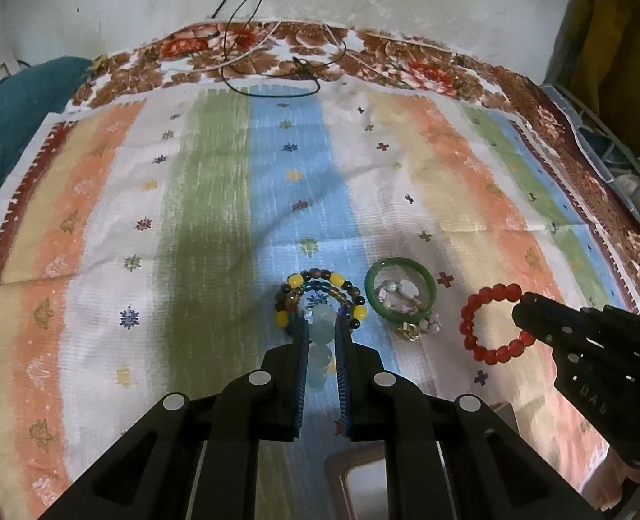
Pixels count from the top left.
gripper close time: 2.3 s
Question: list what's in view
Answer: bracelets, patterned cloth, black cable, black gripper jaws

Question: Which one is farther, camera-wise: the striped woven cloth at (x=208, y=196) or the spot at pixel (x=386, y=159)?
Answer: the spot at pixel (x=386, y=159)

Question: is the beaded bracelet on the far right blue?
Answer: No, the beaded bracelet on the far right is red.

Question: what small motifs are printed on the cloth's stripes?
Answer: Small star- or flower-like motifs are scattered over the stripes.

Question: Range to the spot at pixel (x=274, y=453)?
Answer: 17.9 cm

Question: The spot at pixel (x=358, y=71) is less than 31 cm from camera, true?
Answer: no

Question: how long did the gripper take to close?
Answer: The gripper took 2.3 s to close.

